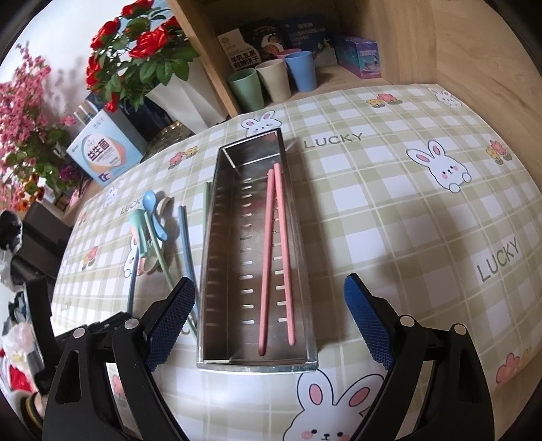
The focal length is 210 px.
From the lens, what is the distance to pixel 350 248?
0.192m

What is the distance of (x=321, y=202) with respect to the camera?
0.759 ft

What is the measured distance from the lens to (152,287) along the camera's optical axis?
246 mm

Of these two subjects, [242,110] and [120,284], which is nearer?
[120,284]

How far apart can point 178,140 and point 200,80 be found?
0.220 meters

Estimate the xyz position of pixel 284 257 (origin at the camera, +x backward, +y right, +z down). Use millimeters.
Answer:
(-205, 17, 32)

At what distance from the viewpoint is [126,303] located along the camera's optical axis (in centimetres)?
24.7

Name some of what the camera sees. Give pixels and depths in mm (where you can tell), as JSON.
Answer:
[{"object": "wooden shelf wall", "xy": [440, 41]}, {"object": "metal utensil tray", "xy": [217, 210], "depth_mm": 233}]

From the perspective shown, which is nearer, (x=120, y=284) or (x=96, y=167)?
(x=120, y=284)

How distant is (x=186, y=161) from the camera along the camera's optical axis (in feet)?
1.287

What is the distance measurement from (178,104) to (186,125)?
8.0 centimetres

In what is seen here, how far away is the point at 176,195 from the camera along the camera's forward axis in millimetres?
335

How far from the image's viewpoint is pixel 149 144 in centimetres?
60.8

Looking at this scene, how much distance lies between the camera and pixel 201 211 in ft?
0.953

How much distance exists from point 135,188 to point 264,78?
39.8 cm

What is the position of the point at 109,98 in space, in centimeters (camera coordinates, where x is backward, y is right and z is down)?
(-26.4, -30.9, -24.9)

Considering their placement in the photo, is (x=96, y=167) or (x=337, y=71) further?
(x=96, y=167)

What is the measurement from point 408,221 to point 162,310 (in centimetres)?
22.3
